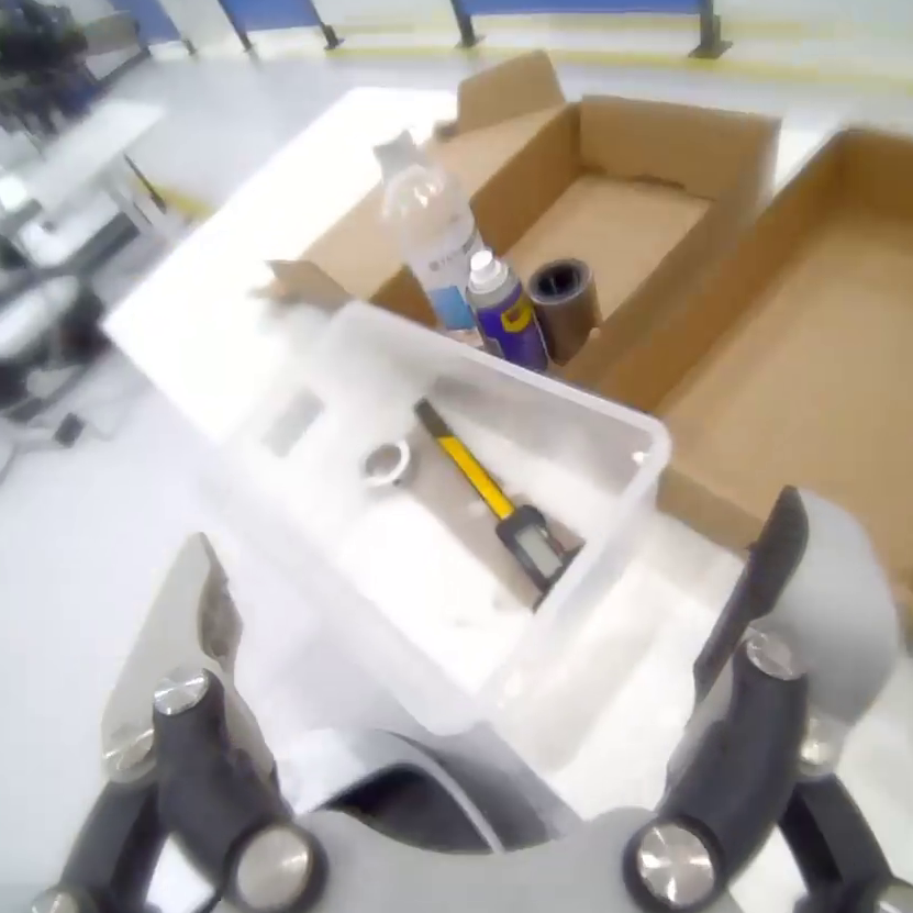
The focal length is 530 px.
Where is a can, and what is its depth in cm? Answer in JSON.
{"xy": [504, 312], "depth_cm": 38.5}
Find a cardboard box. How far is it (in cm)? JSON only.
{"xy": [616, 182], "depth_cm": 53.9}
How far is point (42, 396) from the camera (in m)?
2.217
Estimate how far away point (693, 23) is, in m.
2.049
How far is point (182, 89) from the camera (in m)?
4.135
